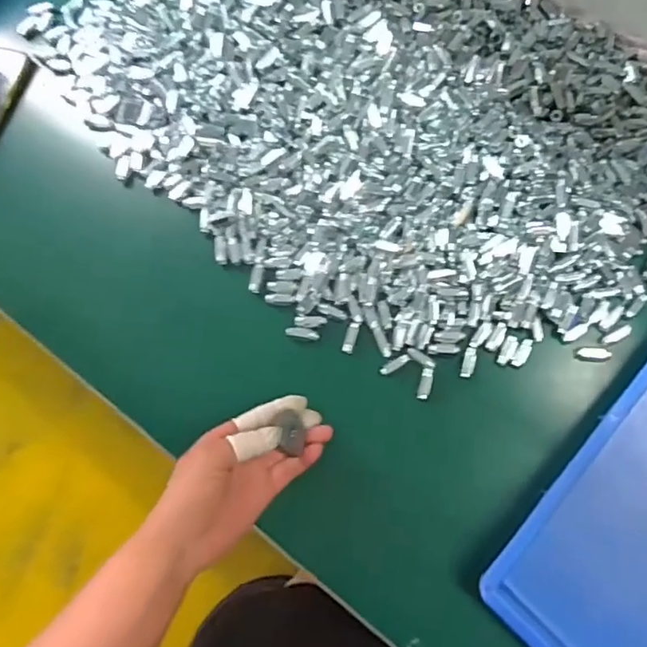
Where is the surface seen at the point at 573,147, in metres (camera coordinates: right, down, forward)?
(0.249, -0.176, 0.486)

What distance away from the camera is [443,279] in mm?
503

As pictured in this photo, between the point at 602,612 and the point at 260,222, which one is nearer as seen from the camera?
the point at 602,612

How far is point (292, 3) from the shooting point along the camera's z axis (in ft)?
1.686

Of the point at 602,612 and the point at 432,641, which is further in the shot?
the point at 432,641

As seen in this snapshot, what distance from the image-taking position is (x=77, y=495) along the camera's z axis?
1.328 metres

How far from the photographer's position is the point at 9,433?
56.19 inches

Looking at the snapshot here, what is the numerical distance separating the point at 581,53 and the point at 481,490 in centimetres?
45.4

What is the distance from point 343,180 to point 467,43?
0.185m

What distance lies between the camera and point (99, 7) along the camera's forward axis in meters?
0.636

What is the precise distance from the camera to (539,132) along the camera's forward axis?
1.585 ft

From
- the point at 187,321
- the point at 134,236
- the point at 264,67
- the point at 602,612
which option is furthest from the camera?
the point at 187,321

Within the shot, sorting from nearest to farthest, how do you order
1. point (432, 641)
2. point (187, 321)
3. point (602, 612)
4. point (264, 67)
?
point (602, 612), point (432, 641), point (264, 67), point (187, 321)

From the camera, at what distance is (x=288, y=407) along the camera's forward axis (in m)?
0.465

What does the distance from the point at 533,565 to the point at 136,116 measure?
57.1 centimetres

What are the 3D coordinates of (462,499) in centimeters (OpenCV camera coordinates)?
(12.7, 14.9, 48.5)

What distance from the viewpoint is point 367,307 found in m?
0.514

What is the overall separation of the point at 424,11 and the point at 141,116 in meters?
0.320

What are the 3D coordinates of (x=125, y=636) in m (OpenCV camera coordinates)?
(-0.113, 0.182, 0.374)

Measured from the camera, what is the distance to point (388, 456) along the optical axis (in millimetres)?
503

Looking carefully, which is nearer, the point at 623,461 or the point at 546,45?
the point at 623,461

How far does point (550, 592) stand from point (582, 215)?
321 millimetres

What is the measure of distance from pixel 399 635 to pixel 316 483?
136 mm
